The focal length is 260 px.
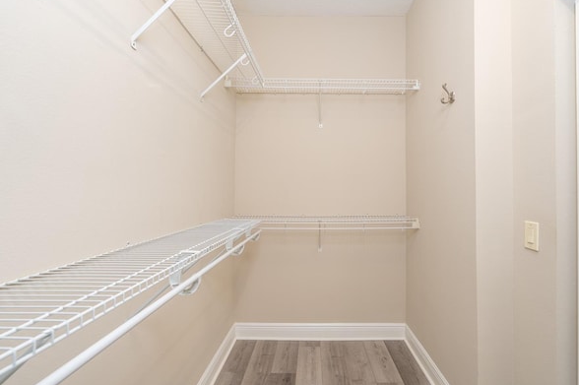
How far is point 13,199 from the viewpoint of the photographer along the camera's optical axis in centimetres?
64

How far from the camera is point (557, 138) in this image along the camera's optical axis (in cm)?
97

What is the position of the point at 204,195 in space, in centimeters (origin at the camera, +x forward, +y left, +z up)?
(163, 52, -2)

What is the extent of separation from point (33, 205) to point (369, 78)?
87.4 inches

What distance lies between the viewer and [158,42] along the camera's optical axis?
3.78 ft

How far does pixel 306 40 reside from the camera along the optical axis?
2205 mm

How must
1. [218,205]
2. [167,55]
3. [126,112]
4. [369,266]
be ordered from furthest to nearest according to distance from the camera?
[369,266] → [218,205] → [167,55] → [126,112]

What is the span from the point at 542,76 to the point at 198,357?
219 cm

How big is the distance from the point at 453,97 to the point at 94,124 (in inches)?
64.7

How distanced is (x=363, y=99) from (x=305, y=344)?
2056 millimetres

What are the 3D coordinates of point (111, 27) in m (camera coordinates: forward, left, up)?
(0.90, 0.60, 0.56)

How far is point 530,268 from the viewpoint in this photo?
1.10 metres

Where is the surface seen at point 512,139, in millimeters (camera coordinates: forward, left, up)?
(1185, -1043, 249)

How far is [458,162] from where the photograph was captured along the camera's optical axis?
4.49ft

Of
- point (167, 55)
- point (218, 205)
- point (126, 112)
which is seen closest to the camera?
point (126, 112)

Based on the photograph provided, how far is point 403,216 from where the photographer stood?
2157mm

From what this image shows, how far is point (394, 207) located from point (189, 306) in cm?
166

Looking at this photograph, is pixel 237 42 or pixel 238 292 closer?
pixel 237 42

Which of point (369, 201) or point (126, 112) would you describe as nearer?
point (126, 112)

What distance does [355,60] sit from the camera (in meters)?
2.18

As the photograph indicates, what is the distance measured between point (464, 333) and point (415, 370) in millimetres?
691

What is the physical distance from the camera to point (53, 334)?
1.33 ft

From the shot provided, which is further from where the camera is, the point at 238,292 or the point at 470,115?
the point at 238,292
